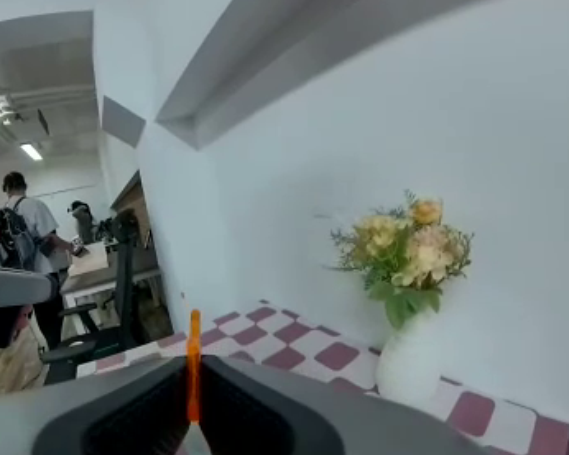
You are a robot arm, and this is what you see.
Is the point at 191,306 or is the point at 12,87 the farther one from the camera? The point at 12,87
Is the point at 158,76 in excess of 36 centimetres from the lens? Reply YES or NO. YES
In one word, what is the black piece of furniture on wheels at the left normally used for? Sitting
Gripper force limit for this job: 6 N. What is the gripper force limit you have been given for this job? The gripper force limit is 6 N.
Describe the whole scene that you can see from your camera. A table with a checkered cloth stands against a white wall, with a white vase of pale yellow, peach and orange flowers on it. A thin orange object is upright between dark gripper fingers at the bottom of the view. On the left, a person with a backpack stands in a room beyond, near a desk and a dark office chair.
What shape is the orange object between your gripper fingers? It is long, thin and straight, like a stick.
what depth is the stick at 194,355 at 9.9 centimetres
